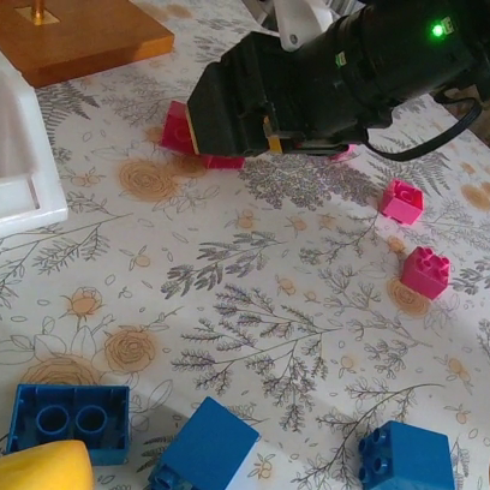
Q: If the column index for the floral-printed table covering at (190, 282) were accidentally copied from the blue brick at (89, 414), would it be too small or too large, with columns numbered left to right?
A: too small
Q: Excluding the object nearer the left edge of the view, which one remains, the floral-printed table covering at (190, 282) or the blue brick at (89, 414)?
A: the floral-printed table covering
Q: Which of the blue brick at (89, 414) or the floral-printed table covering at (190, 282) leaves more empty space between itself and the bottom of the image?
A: the floral-printed table covering
